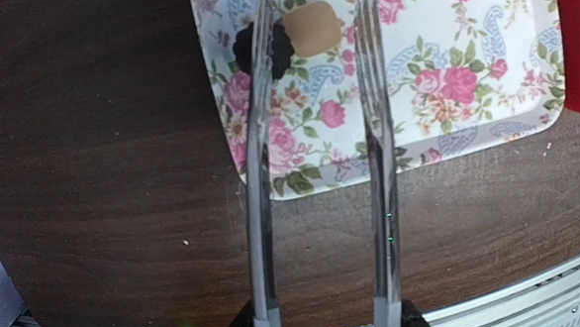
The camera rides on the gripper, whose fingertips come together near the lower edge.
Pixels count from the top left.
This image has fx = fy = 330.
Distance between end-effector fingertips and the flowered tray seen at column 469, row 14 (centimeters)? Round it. About 18 cm.
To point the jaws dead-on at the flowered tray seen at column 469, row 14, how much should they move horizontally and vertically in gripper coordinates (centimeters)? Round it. Right 8 cm and up 8 cm.
